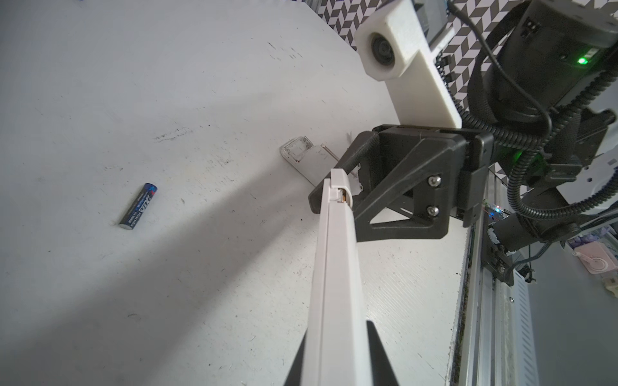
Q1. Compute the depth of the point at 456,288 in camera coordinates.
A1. 33.8 cm.

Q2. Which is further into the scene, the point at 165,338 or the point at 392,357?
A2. The point at 392,357.

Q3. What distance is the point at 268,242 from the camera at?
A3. 23.7 cm.

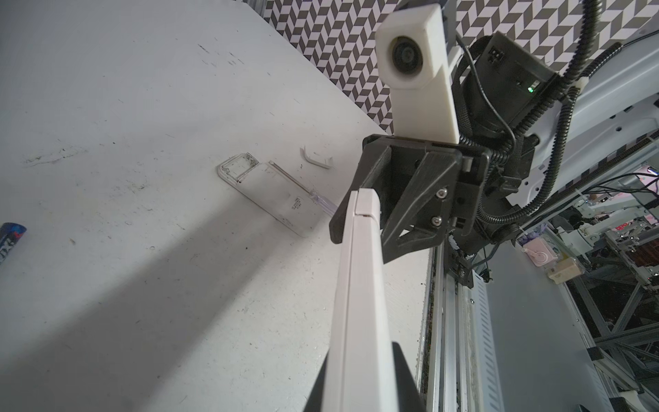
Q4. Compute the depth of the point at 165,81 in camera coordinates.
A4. 32.2 cm.

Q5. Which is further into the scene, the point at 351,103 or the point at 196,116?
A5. The point at 351,103.

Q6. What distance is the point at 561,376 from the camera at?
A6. 44.8 cm.

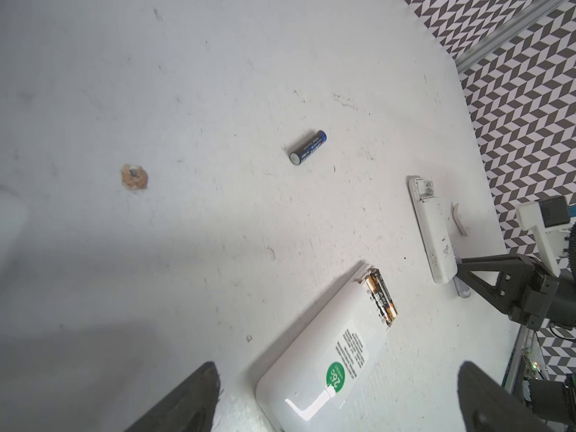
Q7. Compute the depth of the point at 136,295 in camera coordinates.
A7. 11.9 cm.

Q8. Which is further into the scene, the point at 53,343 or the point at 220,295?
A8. The point at 220,295.

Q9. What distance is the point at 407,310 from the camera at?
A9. 22.6 cm.

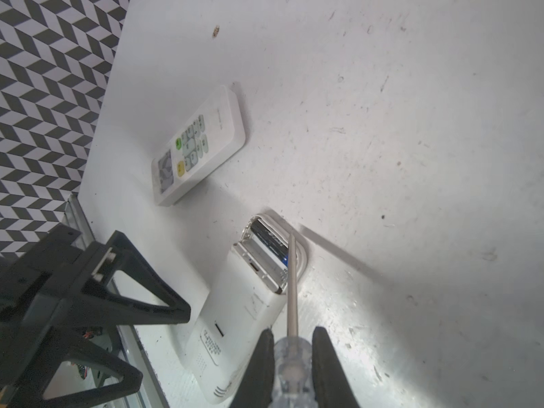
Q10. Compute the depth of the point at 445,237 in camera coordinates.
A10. 9.9 cm.

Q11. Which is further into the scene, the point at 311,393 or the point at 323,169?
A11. The point at 323,169.

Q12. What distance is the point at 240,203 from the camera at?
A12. 19.1 cm.

